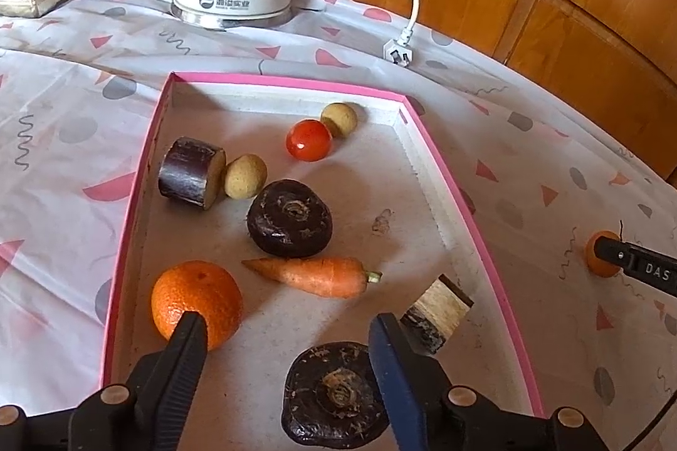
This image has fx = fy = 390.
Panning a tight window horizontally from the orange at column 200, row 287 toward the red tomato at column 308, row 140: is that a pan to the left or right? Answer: Right
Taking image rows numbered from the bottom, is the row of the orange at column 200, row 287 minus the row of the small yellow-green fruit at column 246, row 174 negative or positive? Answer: Negative
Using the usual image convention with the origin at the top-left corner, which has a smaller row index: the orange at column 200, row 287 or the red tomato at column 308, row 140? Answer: The red tomato
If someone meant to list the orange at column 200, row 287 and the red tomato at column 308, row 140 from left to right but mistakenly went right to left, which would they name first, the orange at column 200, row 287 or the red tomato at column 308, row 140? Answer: The red tomato
